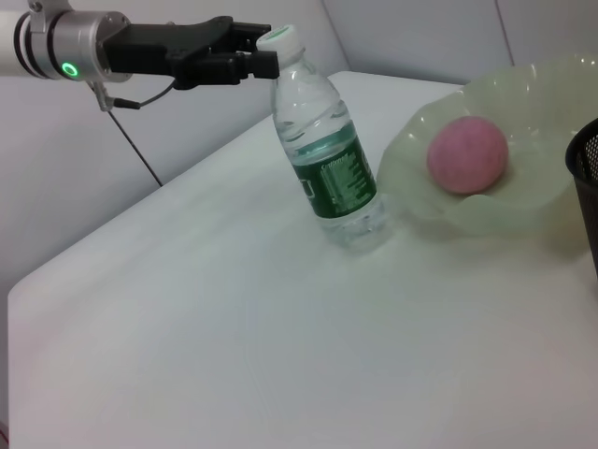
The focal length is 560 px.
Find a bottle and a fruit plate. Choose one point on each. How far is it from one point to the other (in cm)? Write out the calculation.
Bottle: at (314, 125), depth ≈ 43.2 cm
Fruit plate: at (538, 103), depth ≈ 50.8 cm
Offset across the image ≈ 20.3 cm
Depth offset = 50.8 - 43.2 = 7.6 cm
Total distance = √(offset across the image² + depth offset²) = √(20.3² + 7.6²) = 21.7 cm
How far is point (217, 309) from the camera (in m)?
0.527
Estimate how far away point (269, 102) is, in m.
0.906
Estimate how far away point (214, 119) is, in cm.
87.4
